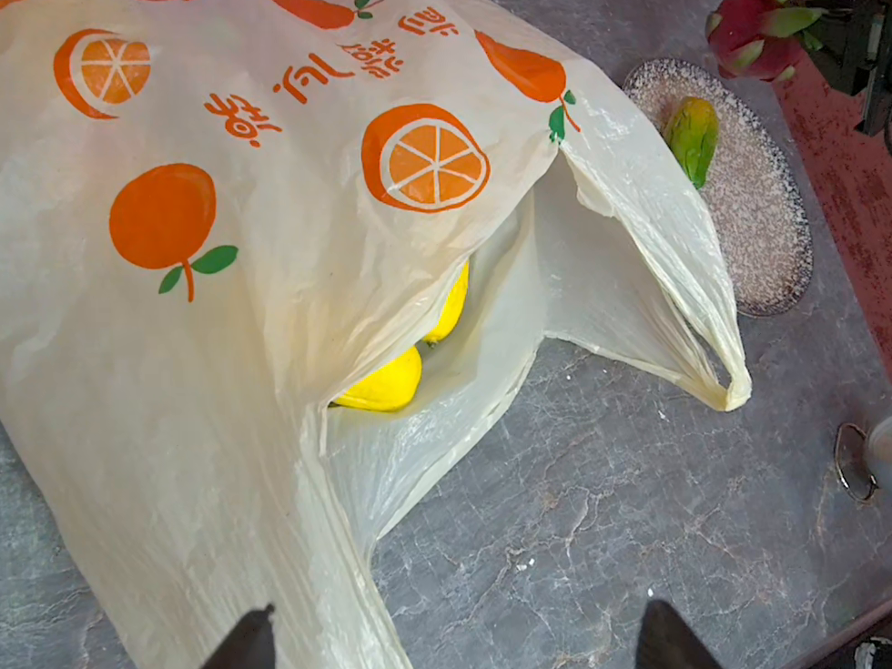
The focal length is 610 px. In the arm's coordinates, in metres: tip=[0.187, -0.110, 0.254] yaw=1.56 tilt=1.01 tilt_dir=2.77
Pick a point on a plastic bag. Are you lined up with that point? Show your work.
Plastic bag: pixel (200, 161)
Going straight down, the gripper lands at: (198, 612)
Gap right in the picture ≈ -0.044 m
Gap up in the picture ≈ 0.151 m
Picture right, in the arm's axes = (cos(yaw), sin(yaw)) = (cos(1.56), sin(1.56)) = (0.011, 1.000)
Picture up, in the arm's axes = (-sin(yaw), cos(yaw)) = (-1.000, 0.011)
Move = gap right · picture right + gap up · picture up = -0.044 · (0.011, 1.000) + 0.151 · (-1.000, 0.011) = (-0.151, -0.042) m
Goal = tip + move = (0.187, -0.110) + (-0.151, -0.042) = (0.036, -0.152) m
Length of the move = √((-0.151)² + (-0.042)²) = 0.157 m
Lined up (within 0.02 m)? 0.157 ≥ 0.02, so no
